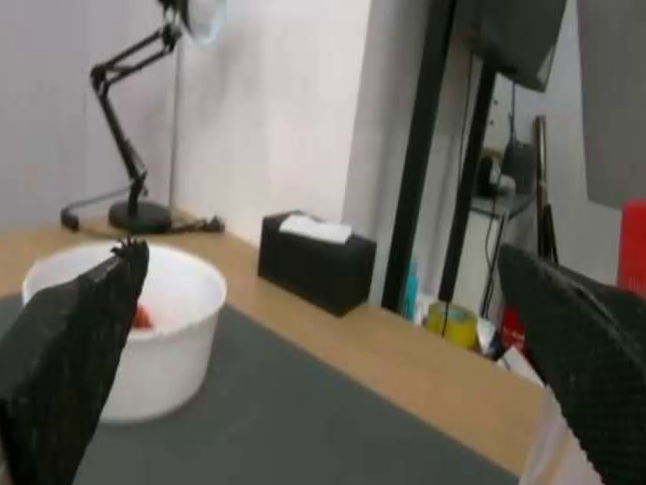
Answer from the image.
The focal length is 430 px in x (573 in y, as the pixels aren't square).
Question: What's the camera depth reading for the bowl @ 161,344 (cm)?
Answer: 44.0 centimetres.

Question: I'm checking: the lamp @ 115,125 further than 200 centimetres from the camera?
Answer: No

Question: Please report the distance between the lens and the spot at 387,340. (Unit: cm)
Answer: I'd say 75.0 centimetres.

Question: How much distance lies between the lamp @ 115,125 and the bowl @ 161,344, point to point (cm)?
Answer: It comes to 68.8 centimetres.

